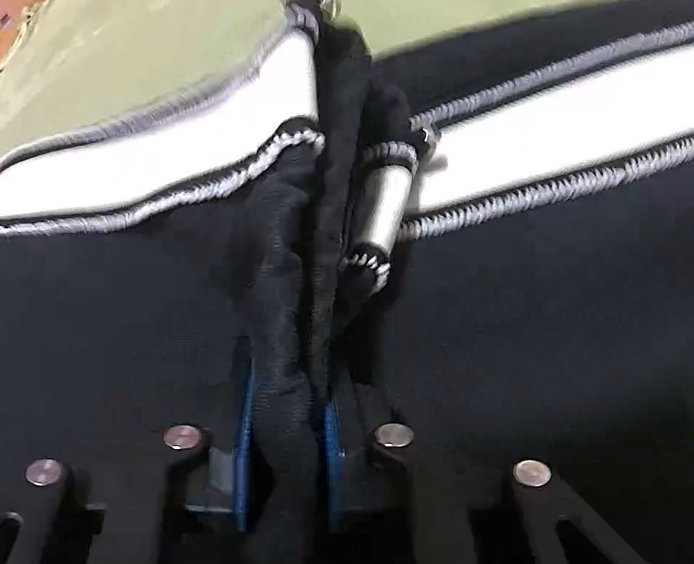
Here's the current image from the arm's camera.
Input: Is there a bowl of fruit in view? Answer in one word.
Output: No
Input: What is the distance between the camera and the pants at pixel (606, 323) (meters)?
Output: 0.107 meters
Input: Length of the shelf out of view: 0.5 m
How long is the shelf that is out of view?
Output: The shelf is 0.5 m long.
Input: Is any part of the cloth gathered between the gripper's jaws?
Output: Yes, a fold of it is.
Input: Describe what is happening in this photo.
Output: A gripper with dark jaws is holding a pinched-up fold of black fabric. The fabric has white stripes edged with grey stitching, and a pale green surface shows behind it.
